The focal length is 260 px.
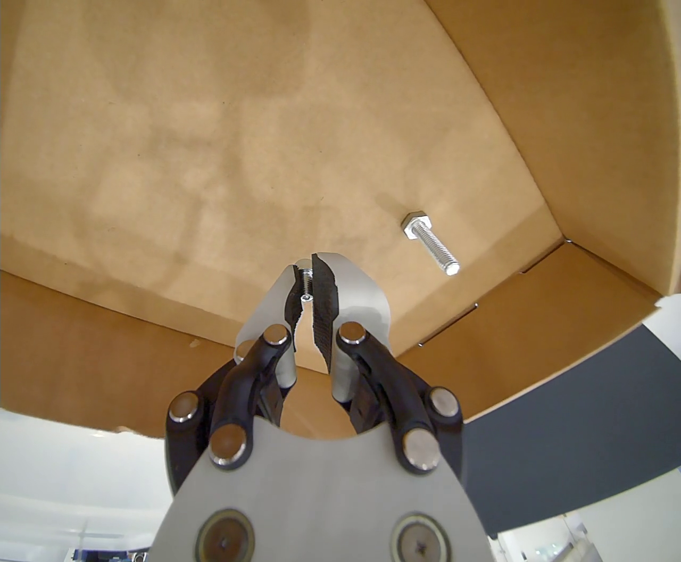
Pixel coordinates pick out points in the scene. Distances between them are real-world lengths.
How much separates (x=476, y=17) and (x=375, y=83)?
37mm

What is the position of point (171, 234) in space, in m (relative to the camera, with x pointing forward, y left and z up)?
(0.123, 0.076, 0.018)

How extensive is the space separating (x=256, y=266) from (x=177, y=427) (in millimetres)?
90

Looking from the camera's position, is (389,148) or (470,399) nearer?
(389,148)

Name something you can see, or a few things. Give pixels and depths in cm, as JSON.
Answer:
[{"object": "small silver threaded bolt", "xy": [305, 288], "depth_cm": 12.6}]

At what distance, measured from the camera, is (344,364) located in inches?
3.34

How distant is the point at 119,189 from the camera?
0.349ft

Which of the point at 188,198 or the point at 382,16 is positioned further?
the point at 188,198

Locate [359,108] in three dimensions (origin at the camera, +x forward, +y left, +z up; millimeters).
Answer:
(100, -13, 65)

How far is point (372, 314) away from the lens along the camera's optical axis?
98 mm

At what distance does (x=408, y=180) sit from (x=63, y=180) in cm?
14.9

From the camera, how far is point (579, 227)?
0.134 metres

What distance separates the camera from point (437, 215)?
0.137 meters

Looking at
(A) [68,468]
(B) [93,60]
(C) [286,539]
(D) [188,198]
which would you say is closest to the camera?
(C) [286,539]

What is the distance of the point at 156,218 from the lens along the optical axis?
11.7 cm

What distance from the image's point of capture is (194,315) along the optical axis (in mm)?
159

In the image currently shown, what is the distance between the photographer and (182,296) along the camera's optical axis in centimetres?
14.8

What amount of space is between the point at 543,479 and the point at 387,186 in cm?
89.5
